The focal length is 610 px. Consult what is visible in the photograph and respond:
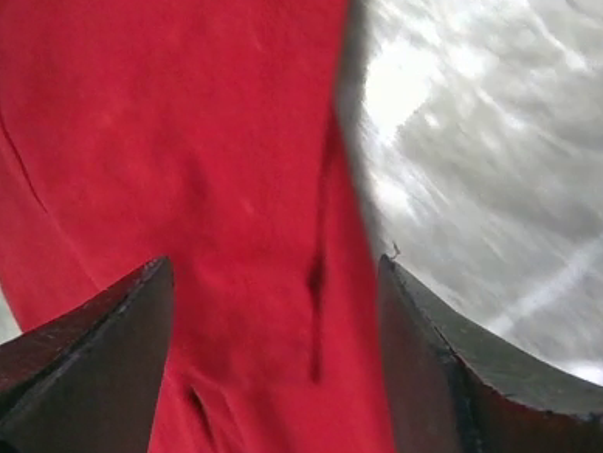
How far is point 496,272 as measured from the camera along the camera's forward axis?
0.585 feet

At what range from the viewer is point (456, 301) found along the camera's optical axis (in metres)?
0.19

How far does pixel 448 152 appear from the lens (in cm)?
17.2

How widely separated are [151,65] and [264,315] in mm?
98

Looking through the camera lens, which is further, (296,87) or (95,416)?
(296,87)

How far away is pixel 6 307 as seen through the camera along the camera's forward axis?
0.36 m

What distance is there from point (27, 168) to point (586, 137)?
215mm

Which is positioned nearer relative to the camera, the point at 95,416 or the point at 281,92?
the point at 95,416

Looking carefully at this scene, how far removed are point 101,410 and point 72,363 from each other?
0.049ft

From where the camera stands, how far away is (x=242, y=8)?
0.18 metres

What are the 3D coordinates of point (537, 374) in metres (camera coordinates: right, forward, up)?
(0.031, 0.080, -0.019)

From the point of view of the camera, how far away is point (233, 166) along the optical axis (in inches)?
8.20

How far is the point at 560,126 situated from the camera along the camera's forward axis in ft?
0.50

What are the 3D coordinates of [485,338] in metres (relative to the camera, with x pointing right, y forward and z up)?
(0.029, 0.096, -0.017)

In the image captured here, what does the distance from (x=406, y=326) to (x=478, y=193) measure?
0.08 meters

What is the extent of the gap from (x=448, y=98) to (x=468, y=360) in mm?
98

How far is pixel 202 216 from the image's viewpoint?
223 mm

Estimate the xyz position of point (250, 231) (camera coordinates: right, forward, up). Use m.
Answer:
(-0.018, 0.215, -0.002)

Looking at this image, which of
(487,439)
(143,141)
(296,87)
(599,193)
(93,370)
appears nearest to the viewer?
(487,439)

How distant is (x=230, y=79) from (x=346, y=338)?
3.69 inches

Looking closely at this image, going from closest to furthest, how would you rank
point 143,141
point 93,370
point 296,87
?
1. point 93,370
2. point 296,87
3. point 143,141

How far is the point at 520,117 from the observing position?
15.7cm

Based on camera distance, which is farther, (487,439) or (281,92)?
(281,92)
